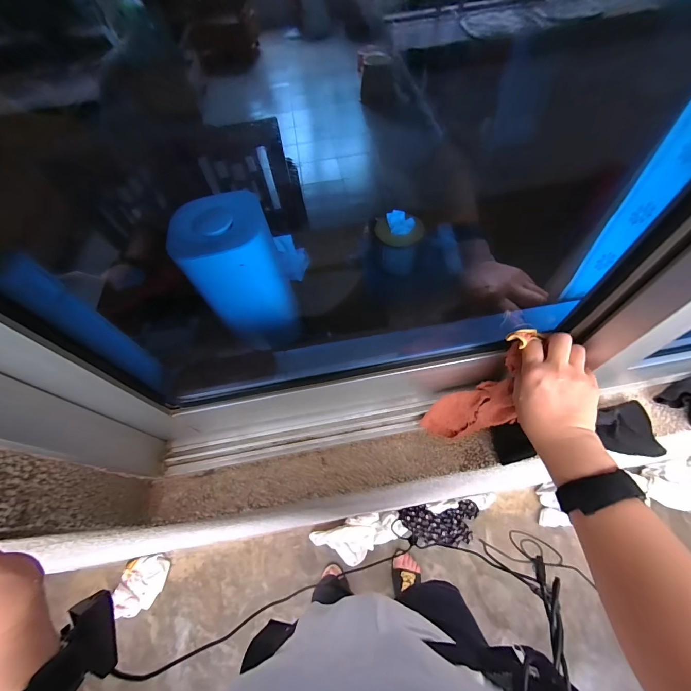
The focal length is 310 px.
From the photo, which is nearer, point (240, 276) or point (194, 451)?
point (194, 451)

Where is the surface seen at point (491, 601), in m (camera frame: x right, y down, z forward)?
(0.501, 0.878, 1.065)

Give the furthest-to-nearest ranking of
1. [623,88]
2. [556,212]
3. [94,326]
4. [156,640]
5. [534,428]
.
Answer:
[556,212] → [623,88] → [156,640] → [94,326] → [534,428]

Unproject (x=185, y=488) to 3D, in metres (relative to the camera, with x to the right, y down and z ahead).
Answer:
(-0.222, 0.198, 0.430)

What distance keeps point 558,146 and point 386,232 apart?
1703 mm

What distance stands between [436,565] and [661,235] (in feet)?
4.04

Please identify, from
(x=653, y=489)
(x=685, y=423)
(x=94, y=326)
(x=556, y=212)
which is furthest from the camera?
(x=556, y=212)

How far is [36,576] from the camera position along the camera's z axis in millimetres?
263

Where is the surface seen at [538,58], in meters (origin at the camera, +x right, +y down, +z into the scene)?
(0.985, -1.466, 1.584)

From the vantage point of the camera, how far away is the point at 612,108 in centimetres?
154.0

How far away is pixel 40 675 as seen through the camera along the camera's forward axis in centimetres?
25.5

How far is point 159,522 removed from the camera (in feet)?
1.36

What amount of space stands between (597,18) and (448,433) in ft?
6.63

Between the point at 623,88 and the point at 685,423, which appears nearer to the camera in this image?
the point at 685,423

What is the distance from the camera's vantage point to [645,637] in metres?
0.23

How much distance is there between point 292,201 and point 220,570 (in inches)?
52.37

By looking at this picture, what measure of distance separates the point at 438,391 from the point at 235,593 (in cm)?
115.8

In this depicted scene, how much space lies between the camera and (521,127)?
1.86 m

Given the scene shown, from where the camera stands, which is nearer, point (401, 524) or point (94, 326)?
point (94, 326)

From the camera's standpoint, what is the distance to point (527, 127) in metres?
1.84

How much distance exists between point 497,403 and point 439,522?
36.03 inches

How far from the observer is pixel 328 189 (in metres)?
2.31

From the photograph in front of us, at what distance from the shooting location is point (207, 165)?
86.2cm
